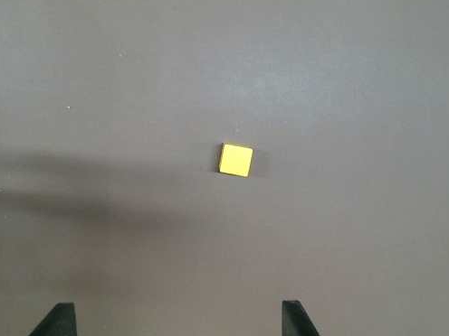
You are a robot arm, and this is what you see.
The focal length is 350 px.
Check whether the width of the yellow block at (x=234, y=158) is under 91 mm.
Yes.
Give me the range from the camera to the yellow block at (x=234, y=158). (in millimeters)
About 616 mm from the camera.
